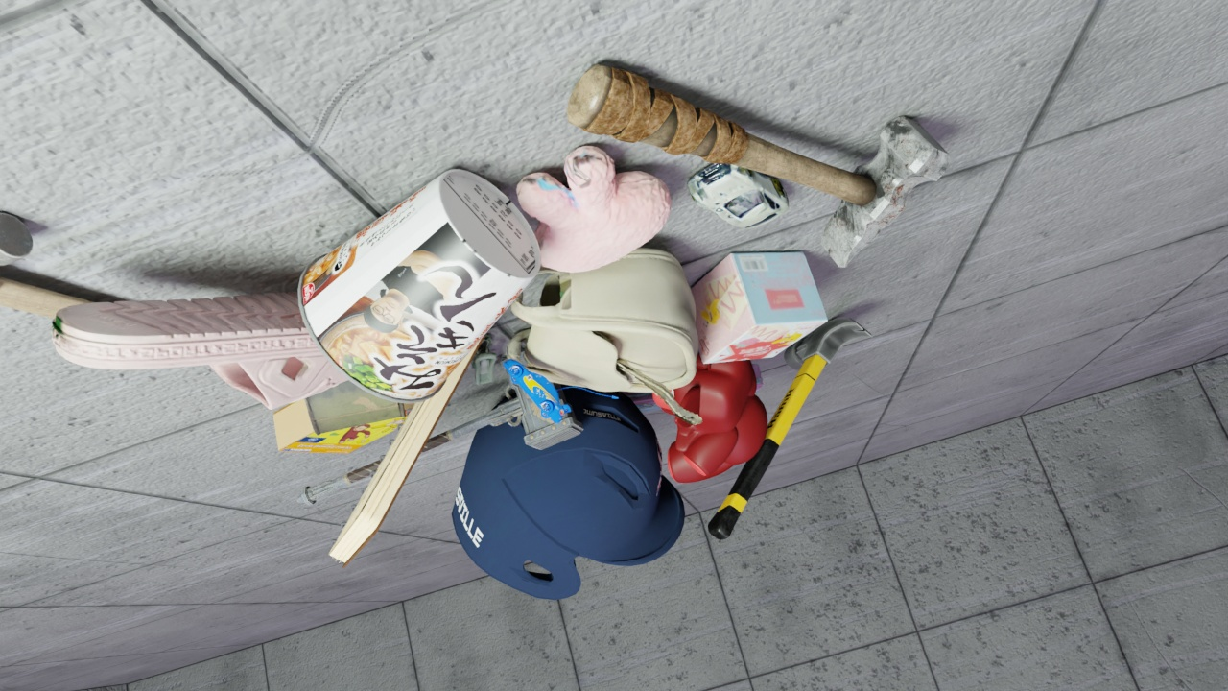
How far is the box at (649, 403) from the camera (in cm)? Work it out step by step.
Edge pixels: (632, 400), (762, 373)
Physical size across the line of sight: about 17.3 cm
Apparent size = sqrt((762 - 632)^2 + (400 - 373)^2) = 133 px
Focal length: about 880 px
Depth = focal length * physical size / apparent size = 880 * 17.3 / 133 = 114.5 cm
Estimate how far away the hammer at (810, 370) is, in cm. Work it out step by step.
Edge pixels: (854, 321), (708, 530)
Physical size across the line of sight: about 30.3 cm
Apparent size = sqrt((854 - 708)^2 + (530 - 321)^2) = 255 px
Depth = focal length * physical size / apparent size = 880 * 30.3 / 255 = 104.6 cm
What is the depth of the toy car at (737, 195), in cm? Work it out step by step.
Edge pixels: (688, 179), (785, 211)
Physical size across the line of sight: about 7.9 cm
Apparent size = sqrt((785 - 688)^2 + (211 - 179)^2) = 102 px
Depth = focal length * physical size / apparent size = 880 * 7.9 / 102 = 68.2 cm
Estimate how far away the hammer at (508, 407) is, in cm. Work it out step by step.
Edge pixels: (301, 495), (581, 430)
Physical size across the line of sight: about 30.5 cm
Apparent size = sqrt((581 - 301)^2 + (495 - 430)^2) = 287 px
Depth = focal length * physical size / apparent size = 880 * 30.5 / 287 = 93.5 cm
